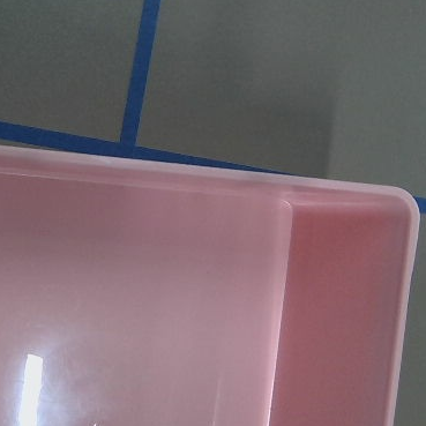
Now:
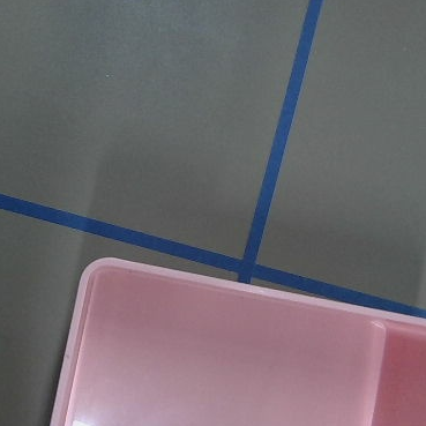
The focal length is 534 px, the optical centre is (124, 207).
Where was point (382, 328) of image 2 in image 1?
[288, 207]
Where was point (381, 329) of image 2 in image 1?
[287, 208]
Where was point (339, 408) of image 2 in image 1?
[245, 302]
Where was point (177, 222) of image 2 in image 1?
[33, 102]
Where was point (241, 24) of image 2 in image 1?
out of view
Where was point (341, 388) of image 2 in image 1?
[245, 280]
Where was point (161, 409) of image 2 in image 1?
[36, 327]
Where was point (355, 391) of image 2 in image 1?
[261, 282]
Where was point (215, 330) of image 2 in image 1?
[93, 229]
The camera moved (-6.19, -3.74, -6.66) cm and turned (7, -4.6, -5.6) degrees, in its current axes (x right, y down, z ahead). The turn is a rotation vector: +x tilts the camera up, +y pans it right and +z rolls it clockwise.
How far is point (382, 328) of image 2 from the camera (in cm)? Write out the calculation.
Same point in image 1: (288, 207)
Lens distortion: small
With the camera's turn undone = (288, 207) rotated by (-7, 4.6, 5.6) degrees = (334, 292)
Disparity in x = 334 - 382 = -48 px
Pixels from centre = 334 - 124 = 210 px
Depth = (focal length · move right - pixels from centre · move ahead) / disparity = (534 · (-6.19) - 210 · (-6.66)) / (-48) = (-3305.46 - (-1398.6)) / (-48) = -1906.86 / (-48) = 39.7 cm
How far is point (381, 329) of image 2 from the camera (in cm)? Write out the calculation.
Same point in image 1: (287, 208)
Lens distortion: small
With the camera's turn undone = (287, 208) rotated by (-7, 4.6, 5.6) degrees = (333, 293)
Disparity in x = 333 - 381 = -48 px
Pixels from centre = 333 - 124 = 209 px
Depth = (focal length · move right - pixels from centre · move ahead) / disparity = (534 · (-6.19) - 209 · (-6.66)) / (-48) = (-3305.46 - (-1391.94)) / (-48) = -1913.52 / (-48) = 39.9 cm
